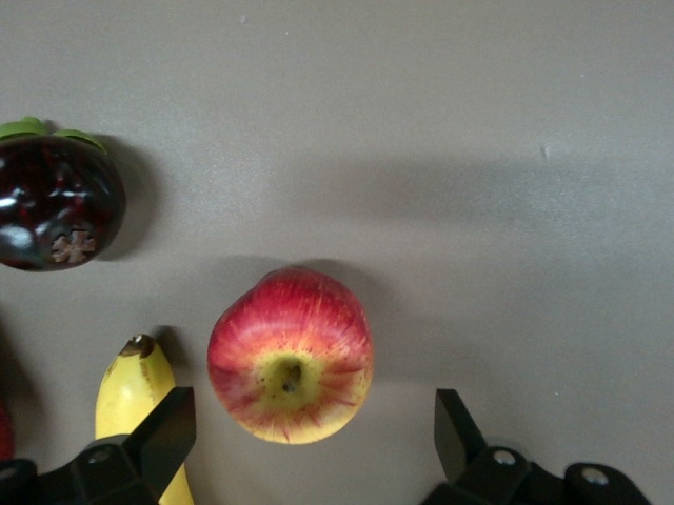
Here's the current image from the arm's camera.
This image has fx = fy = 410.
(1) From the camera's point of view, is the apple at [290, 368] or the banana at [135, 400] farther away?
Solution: the banana
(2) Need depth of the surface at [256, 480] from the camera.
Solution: approx. 23.7 centimeters
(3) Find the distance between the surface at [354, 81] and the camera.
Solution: approx. 19.8 centimeters
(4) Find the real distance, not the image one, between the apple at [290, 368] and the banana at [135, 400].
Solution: approx. 8.6 centimeters
